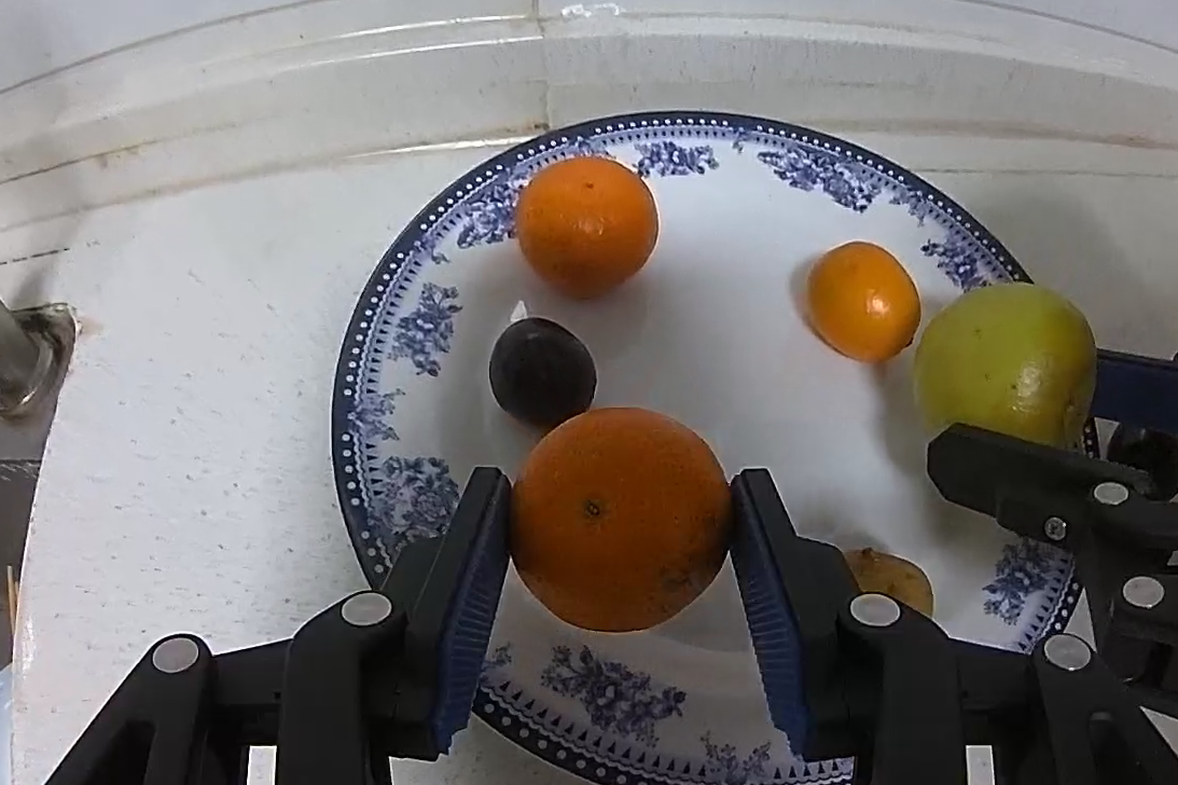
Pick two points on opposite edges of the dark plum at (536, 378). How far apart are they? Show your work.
Physical size: about 2.6 cm
Endpoints: (504, 411), (577, 338)
Apparent size = sqrt((577 - 504)^2 + (411 - 338)^2) = 103 px
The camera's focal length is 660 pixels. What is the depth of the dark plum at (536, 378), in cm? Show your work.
Distance from the camera = focal length * physical size / apparent size = 660 * 2.6 / 103 = 16.7 cm
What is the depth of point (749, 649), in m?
0.134
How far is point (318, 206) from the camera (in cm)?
22.3
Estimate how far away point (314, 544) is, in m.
0.147
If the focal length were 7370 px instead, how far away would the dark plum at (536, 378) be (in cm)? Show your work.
Distance from the camera = focal length * physical size / apparent size = 7370 * 2.6 / 103 = 186.0 cm
